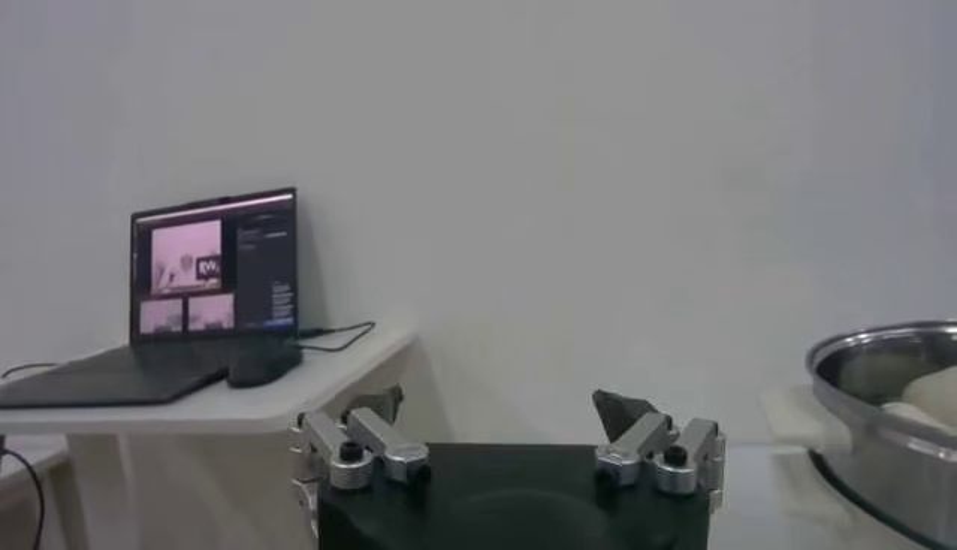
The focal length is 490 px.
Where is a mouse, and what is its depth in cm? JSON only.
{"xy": [257, 369], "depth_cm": 59.1}
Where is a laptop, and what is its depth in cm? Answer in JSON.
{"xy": [214, 314], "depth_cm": 84.1}
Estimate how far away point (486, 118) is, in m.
0.751
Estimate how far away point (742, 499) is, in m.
0.580
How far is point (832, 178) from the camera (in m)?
0.637
